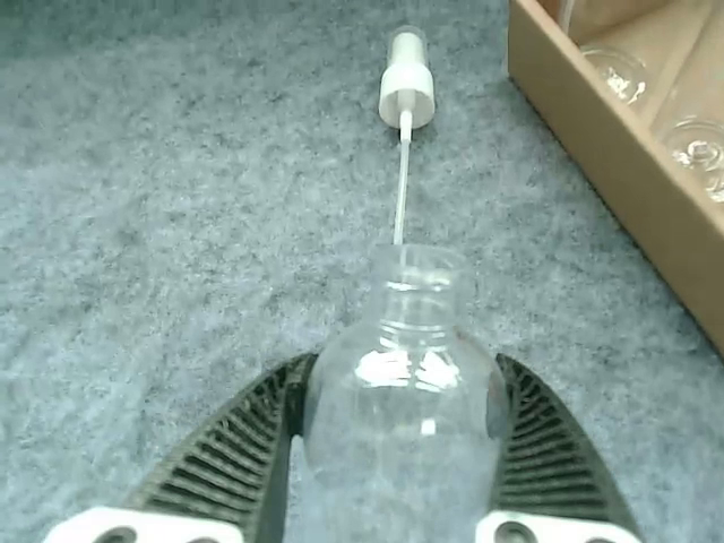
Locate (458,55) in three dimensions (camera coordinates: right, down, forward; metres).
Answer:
(0.038, -0.100, 0.236)

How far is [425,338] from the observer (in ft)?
0.36

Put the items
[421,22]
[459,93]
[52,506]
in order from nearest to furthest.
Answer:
[52,506], [459,93], [421,22]

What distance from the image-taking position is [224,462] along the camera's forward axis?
9.0 cm

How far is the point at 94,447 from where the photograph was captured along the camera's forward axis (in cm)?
18.8

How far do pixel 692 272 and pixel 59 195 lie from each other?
0.867ft

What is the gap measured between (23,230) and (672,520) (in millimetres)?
282

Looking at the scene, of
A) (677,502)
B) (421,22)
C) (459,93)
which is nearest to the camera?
(677,502)

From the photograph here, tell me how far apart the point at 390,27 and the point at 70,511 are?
0.24 m

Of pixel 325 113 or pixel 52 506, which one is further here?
pixel 325 113

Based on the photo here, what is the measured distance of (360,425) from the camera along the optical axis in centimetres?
10.9

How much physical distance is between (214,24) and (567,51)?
0.624 feet

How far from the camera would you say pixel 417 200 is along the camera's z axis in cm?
20.8

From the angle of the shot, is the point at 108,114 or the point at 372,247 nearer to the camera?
the point at 372,247

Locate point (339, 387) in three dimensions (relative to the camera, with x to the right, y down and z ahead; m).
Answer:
(-0.008, 0.025, 0.112)

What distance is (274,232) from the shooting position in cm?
21.4

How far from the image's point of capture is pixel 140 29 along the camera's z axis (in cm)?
28.1

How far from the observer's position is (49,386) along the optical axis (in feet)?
0.66

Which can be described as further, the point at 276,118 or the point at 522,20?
the point at 276,118

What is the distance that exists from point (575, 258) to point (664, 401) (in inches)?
2.18

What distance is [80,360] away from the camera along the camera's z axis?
0.671 ft

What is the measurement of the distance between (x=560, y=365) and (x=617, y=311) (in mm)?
28

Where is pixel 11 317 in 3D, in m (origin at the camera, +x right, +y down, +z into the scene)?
(-0.155, 0.019, 0.218)
